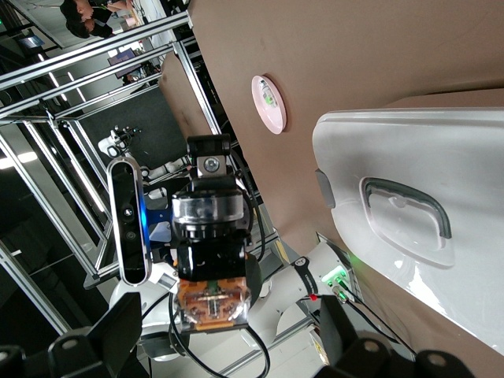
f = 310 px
Which one's closer to my fingers, the switch @ 209,302 or the grey handle @ 411,194?
The switch
